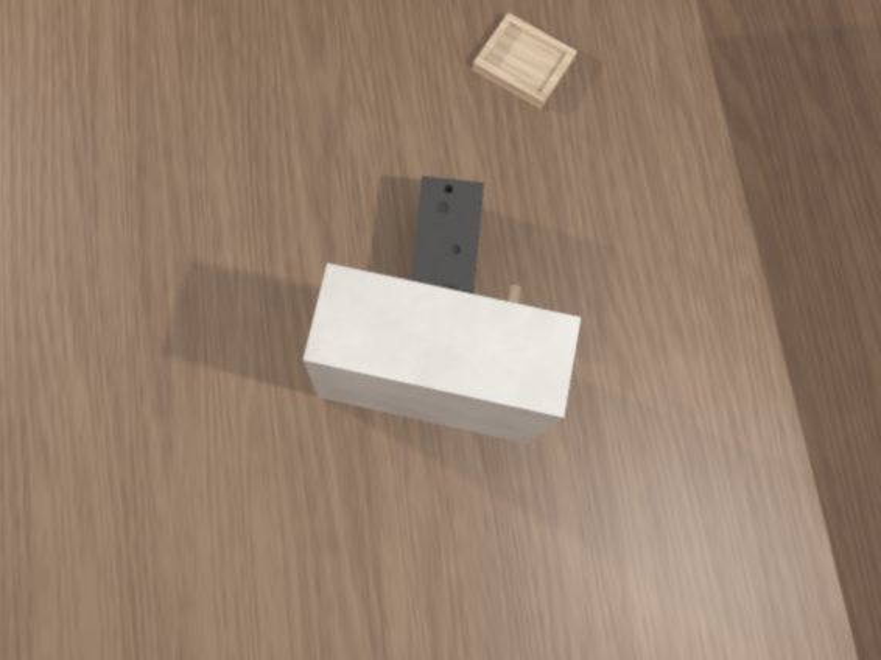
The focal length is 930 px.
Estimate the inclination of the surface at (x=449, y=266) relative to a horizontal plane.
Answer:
0 degrees
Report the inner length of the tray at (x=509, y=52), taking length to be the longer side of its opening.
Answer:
2.6 in
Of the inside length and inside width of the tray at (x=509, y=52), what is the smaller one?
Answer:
2.0 in
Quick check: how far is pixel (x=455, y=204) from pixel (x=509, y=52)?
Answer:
7.9 in
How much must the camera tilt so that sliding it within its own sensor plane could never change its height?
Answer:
14 degrees
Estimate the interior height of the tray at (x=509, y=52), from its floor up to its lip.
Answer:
0.3 in
